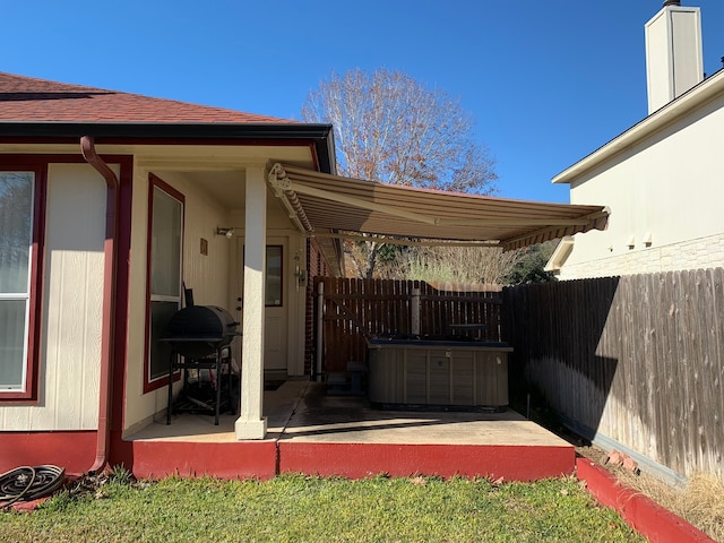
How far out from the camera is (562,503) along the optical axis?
3.81 metres

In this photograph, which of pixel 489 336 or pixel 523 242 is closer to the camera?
pixel 523 242

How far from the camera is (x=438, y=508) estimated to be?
3695 mm

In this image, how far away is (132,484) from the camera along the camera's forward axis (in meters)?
4.07

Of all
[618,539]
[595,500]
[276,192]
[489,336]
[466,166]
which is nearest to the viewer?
[618,539]

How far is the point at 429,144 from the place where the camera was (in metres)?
23.2

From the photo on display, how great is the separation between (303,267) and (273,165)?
391 centimetres

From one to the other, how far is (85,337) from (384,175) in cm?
1969

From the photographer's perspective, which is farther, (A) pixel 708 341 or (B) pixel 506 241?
(B) pixel 506 241

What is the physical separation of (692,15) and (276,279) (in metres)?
11.7

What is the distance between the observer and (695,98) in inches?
351

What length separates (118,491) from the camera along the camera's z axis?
3902 millimetres

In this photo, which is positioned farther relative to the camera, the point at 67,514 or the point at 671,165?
the point at 671,165

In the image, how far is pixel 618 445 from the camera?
214 inches

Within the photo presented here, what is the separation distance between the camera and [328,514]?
3545 mm

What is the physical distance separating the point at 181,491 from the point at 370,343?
106 inches

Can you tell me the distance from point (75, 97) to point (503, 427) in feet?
18.5

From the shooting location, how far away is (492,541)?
3225 millimetres

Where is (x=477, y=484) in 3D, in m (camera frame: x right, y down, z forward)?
(0.99, 1.81, 4.18)

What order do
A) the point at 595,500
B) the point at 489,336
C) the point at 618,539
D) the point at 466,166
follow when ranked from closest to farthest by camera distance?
the point at 618,539, the point at 595,500, the point at 489,336, the point at 466,166

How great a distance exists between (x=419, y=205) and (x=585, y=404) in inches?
137

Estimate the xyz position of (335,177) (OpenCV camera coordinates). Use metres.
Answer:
(-0.24, -0.87, 4.51)

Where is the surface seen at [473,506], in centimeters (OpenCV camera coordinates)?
(85, 179, 376)
